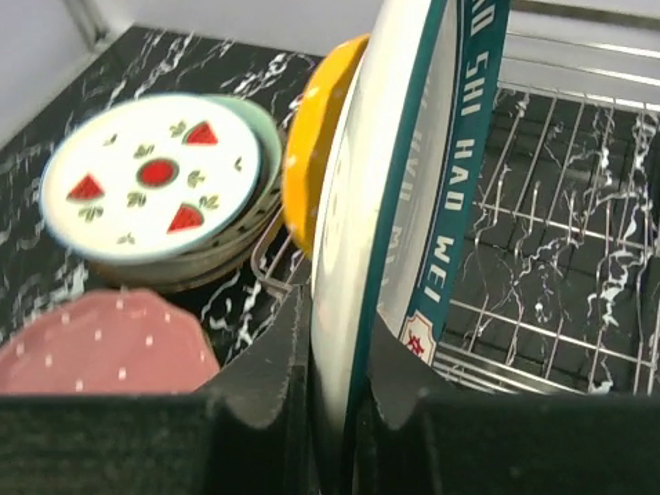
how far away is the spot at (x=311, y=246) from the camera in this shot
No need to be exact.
Maybe 0.38 metres.
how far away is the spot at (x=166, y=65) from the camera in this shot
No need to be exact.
Its depth is about 0.74 metres.
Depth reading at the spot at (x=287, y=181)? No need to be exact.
About 0.37 metres from the camera.
